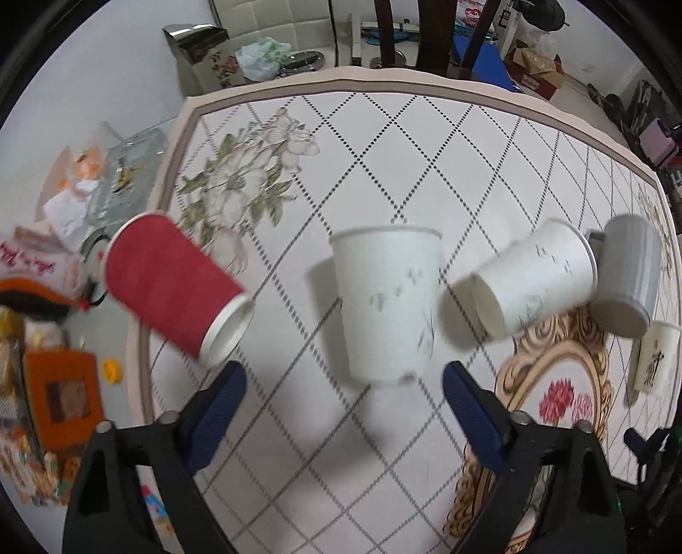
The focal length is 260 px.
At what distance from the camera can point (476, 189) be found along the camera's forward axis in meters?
0.23

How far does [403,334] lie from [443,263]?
0.09m

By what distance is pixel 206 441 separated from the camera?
2.67 inches

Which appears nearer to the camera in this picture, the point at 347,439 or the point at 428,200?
the point at 347,439

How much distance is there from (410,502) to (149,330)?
33.0cm

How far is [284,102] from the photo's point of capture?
0.26 metres

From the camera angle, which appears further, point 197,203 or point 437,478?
point 197,203

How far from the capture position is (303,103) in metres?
0.26

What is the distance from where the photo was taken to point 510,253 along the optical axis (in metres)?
0.16

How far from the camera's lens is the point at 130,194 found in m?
0.26

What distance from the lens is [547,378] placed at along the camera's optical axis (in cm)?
19.3

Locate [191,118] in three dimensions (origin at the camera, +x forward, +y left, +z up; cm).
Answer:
(27.3, 22.1, 24.7)

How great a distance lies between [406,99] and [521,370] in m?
0.32

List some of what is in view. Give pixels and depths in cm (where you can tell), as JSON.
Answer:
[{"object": "table", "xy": [426, 128], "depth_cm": 24.1}, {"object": "upright white paper cup", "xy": [386, 305], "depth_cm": 15.7}, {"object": "grey mug", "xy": [627, 277]}, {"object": "glass tray", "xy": [124, 179]}, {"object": "red paper cup", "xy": [171, 290], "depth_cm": 16.1}]

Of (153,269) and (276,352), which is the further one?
(276,352)

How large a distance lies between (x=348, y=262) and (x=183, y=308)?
0.12 metres

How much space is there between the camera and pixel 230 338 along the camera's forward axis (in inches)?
7.91

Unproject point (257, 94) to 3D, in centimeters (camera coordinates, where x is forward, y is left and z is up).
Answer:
(26.9, 11.6, 26.3)
